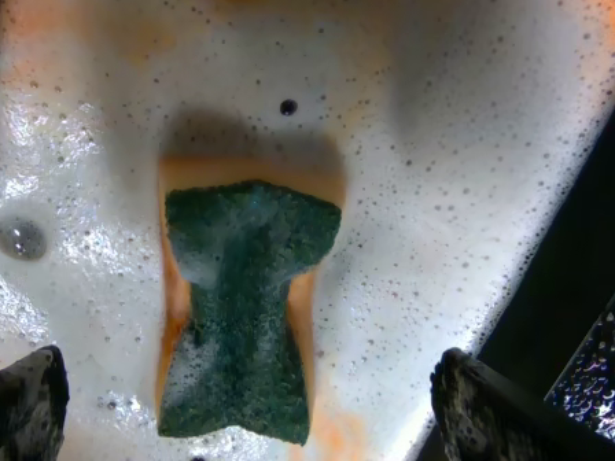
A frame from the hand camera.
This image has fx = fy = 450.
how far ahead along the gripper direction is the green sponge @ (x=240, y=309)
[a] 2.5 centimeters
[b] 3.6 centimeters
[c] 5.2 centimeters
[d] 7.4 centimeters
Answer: b
